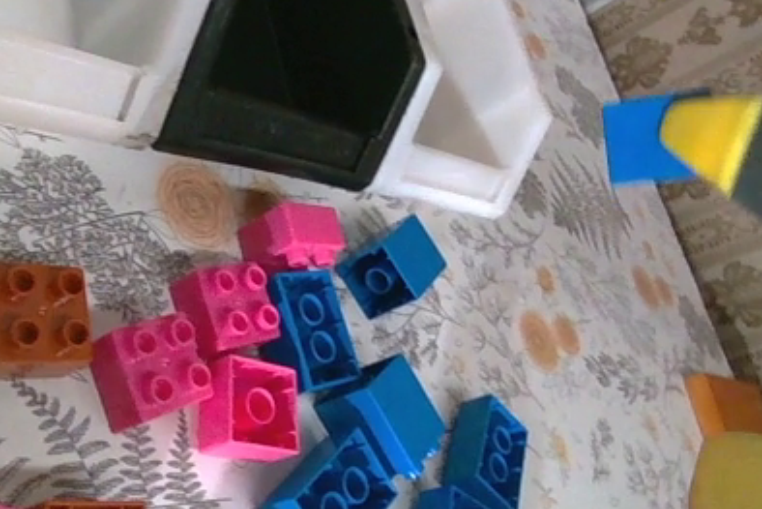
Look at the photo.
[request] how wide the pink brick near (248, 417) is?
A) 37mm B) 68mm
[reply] A
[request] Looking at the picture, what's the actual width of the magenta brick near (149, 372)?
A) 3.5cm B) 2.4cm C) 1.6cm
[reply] A
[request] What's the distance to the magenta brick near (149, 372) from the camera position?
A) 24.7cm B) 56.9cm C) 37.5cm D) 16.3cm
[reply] A
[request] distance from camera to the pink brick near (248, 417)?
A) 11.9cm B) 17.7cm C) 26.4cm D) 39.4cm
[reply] C
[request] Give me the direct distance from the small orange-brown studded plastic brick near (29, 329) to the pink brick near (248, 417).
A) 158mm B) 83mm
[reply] B
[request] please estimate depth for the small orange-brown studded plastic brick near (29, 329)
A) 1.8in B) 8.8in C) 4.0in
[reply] B
